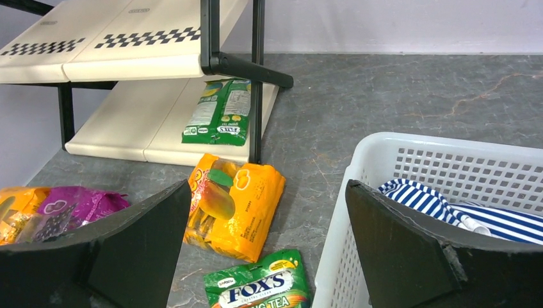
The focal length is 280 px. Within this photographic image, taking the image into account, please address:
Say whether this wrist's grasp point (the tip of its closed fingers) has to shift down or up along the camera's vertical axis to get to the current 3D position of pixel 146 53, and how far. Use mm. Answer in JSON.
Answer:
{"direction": "up", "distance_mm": 148}

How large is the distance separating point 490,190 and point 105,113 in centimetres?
76.1

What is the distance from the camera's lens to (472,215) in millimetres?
301

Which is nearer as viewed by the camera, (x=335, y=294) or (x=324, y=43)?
(x=335, y=294)

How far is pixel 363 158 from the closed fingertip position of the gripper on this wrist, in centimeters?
22.0

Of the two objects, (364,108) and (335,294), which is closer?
(335,294)

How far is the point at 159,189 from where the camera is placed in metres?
0.52

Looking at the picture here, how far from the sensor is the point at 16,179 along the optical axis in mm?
645

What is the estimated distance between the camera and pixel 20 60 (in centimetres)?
45.0

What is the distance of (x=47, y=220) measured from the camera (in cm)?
44.3

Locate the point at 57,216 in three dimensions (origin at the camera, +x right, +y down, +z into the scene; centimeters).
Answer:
(-34.2, 9.9, 44.0)

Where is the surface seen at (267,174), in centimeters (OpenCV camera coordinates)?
(-0.4, 2.8, 39.4)

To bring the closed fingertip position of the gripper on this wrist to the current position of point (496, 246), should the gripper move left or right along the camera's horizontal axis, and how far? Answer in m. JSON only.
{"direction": "right", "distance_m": 0.052}

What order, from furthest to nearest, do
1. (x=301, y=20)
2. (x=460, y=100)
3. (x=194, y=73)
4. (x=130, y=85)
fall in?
(x=130, y=85) → (x=301, y=20) → (x=460, y=100) → (x=194, y=73)

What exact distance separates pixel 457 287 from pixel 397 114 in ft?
1.59

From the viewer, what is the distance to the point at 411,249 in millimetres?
81

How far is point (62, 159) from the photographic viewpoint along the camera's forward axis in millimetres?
641

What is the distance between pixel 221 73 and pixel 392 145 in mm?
228

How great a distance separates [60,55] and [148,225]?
0.47 m

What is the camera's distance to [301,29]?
66.3 centimetres

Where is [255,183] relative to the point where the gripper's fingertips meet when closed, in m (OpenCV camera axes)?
(-0.019, 0.022, 0.236)

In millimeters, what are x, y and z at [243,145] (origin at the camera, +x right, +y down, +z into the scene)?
(-49, -17, 500)

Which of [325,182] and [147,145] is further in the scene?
[147,145]

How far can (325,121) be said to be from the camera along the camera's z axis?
525 millimetres

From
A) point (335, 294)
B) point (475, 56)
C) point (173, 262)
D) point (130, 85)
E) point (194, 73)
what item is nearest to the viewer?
point (173, 262)

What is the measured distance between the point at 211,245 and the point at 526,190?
382mm

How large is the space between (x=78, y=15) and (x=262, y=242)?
0.54 metres
